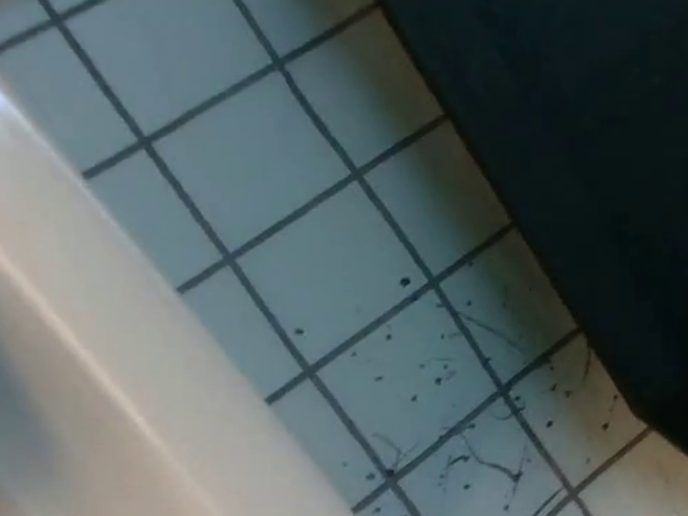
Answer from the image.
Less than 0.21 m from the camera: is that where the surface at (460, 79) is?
No
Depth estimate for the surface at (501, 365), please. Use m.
0.377 m
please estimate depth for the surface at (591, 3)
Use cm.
40.8 cm
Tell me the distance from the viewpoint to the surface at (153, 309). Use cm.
20.4 cm
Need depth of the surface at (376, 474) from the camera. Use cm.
35.7 cm
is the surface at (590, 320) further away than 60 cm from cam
No
